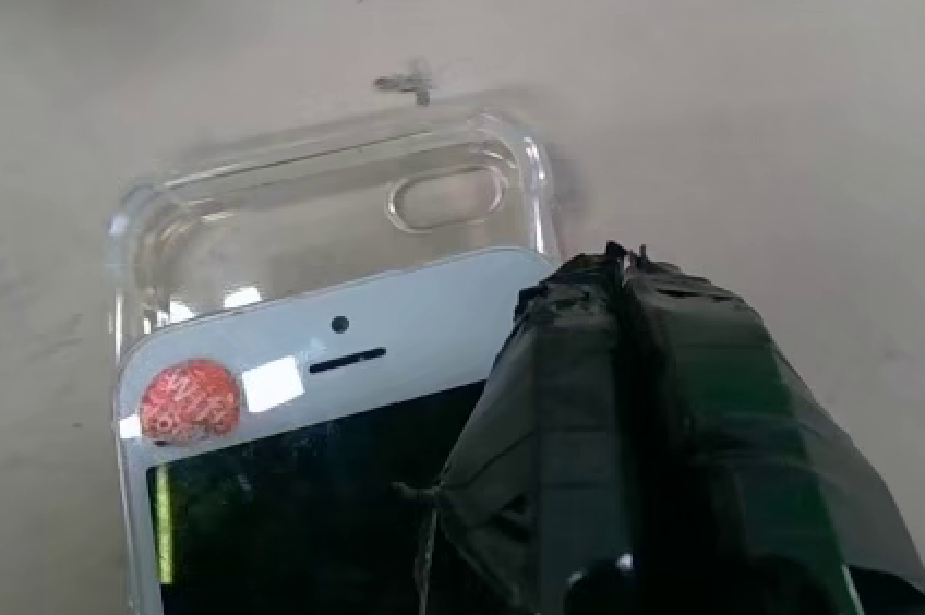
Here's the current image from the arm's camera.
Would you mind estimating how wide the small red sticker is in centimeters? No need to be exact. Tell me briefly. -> Something like 1 cm.
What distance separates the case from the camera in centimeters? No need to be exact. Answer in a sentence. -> Its depth is about 13 cm.
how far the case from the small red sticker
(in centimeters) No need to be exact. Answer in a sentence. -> They're about 4 cm apart.
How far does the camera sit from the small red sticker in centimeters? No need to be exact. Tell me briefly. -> About 10 cm.
